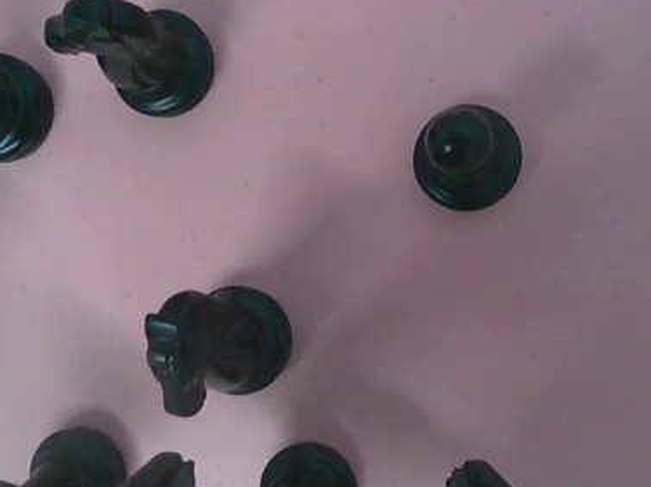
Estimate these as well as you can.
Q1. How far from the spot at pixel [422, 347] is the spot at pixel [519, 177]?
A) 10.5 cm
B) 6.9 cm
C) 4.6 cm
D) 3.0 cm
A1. D

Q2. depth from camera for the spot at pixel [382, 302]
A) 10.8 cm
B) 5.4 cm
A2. A

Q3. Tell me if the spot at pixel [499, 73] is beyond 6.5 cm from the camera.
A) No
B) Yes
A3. B

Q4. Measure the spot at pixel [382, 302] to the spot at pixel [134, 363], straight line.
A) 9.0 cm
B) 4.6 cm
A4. B

